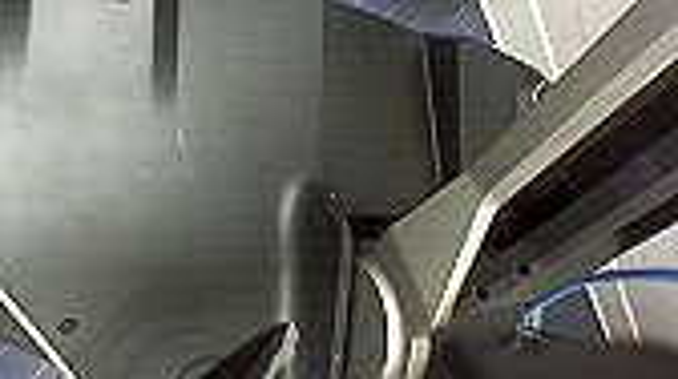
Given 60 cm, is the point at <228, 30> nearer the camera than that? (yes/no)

Yes.

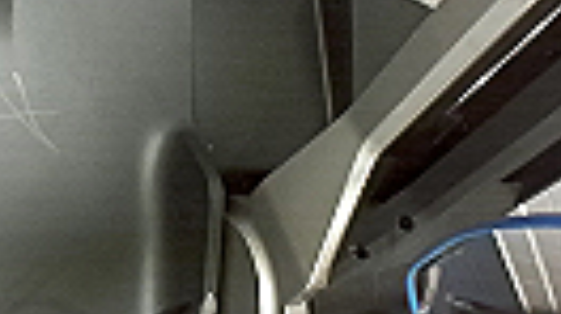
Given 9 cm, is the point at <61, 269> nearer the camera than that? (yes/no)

No.

